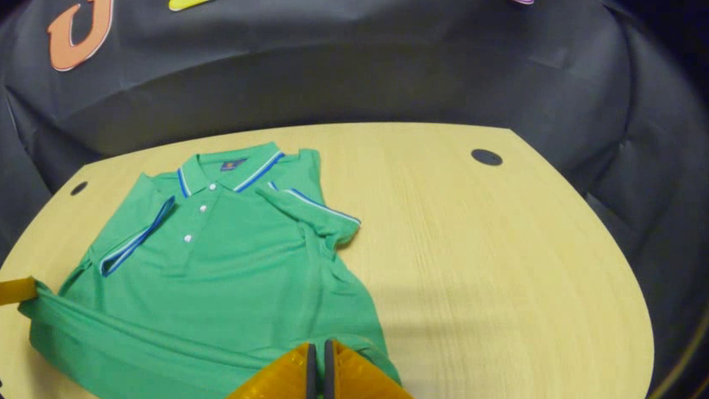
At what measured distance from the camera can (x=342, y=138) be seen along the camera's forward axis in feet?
1.54

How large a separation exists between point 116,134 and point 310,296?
26.10 inches

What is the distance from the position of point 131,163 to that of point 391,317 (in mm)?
626

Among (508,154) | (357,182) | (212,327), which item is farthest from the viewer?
(508,154)

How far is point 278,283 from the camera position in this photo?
22.2 centimetres

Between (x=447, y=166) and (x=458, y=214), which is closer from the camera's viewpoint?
(x=458, y=214)

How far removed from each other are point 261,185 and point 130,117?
448 mm

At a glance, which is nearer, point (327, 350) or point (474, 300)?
point (327, 350)

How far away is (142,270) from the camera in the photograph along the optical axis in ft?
0.74

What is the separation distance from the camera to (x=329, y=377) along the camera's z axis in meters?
0.09

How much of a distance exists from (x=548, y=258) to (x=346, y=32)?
18.97 inches

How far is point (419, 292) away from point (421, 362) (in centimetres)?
7.0

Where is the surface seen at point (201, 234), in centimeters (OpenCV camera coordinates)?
(-17.2, 4.2, 27.4)

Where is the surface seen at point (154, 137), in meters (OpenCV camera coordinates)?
(-0.449, -0.182, 0.495)

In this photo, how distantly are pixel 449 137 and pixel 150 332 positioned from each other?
53.8 cm

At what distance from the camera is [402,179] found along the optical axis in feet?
1.18

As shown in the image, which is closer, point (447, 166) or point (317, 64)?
point (447, 166)

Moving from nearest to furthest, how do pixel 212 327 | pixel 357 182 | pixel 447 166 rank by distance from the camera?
pixel 212 327 < pixel 357 182 < pixel 447 166

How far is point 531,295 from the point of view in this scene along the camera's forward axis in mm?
206

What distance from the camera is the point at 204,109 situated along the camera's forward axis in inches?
18.72

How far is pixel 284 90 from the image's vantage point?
471mm

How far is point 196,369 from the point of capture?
145 millimetres

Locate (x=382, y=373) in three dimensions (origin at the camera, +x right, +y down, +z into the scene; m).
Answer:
(0.015, 0.086, 0.098)
